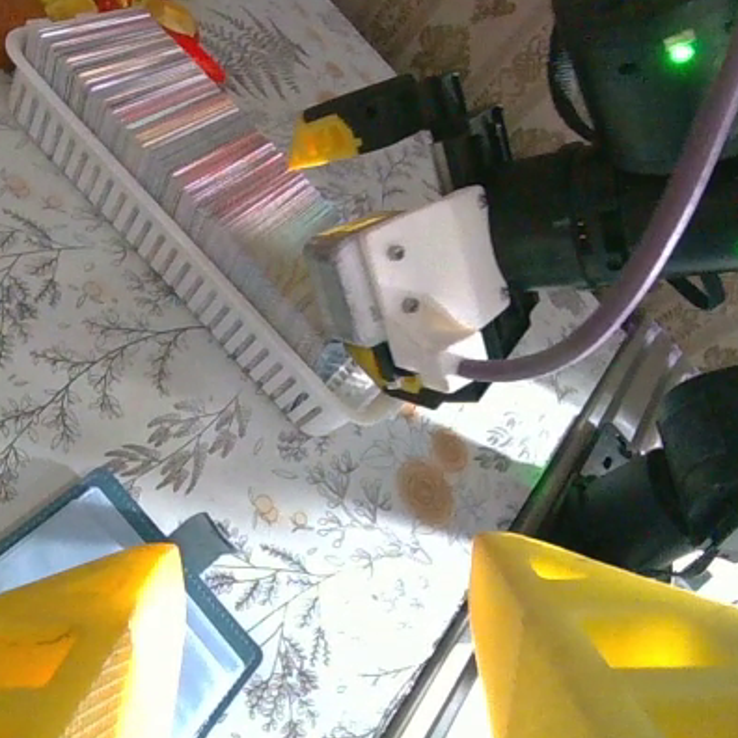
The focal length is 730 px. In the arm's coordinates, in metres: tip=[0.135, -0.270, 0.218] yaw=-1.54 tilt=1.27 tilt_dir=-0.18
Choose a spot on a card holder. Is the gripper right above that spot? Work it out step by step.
Card holder: at (112, 520)
Where the gripper would land: below the picture
Error right in the picture ≈ 0.026 m
Error up in the picture ≈ 0.096 m
Picture right, in the arm's axes = (cos(yaw), sin(yaw)) = (cos(-1.54), sin(-1.54)) = (0.031, -1.000)
Picture up, in the arm's axes = (-sin(yaw), cos(yaw)) = (1.000, 0.031)
Move = error right × picture right + error up × picture up = 0.026 × (0.031, -1.000) + 0.096 × (1.000, 0.031) = (0.097, -0.023) m
New position = tip + move = (0.135, -0.270) + (0.097, -0.023) = (0.232, -0.293) m
Length of the move = √(0.097² + (-0.023)²) = 0.100 m
Lined up (within 0.02 m)? 0.100 ≥ 0.02, so no
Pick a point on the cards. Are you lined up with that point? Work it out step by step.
Cards: at (179, 105)
Where the gripper would land: below the picture
Error right in the picture ≈ 0.000 m
Error up in the picture ≈ 0.301 m
Picture right, in the arm's axes = (cos(yaw), sin(yaw)) = (cos(-1.54), sin(-1.54)) = (0.031, -1.000)
Picture up, in the arm's axes = (-sin(yaw), cos(yaw)) = (1.000, 0.031)
Move = error right × picture right + error up × picture up = 0.000 × (0.031, -1.000) + 0.301 × (1.000, 0.031) = (0.301, 0.009) m
New position = tip + move = (0.135, -0.270) + (0.301, 0.009) = (0.436, -0.261) m
Length of the move = √(0.301² + 0.009²) = 0.301 m
Lined up (within 0.02 m)? 0.301 ≥ 0.02, so no
